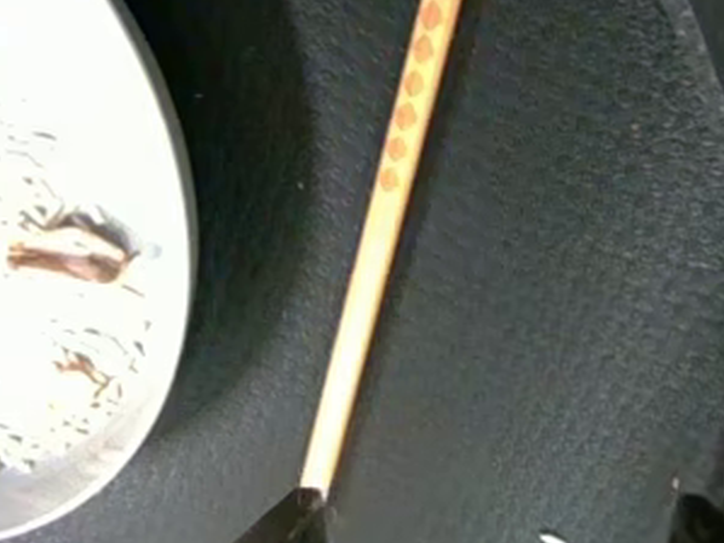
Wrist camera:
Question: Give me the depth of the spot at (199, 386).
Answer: Estimated at 214 millimetres.

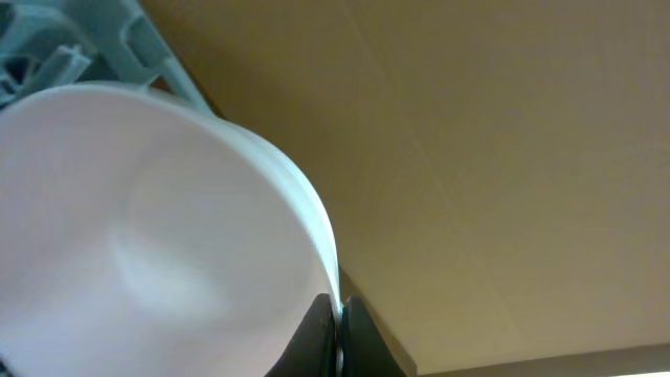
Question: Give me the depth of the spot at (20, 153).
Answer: Estimated at 100 millimetres.

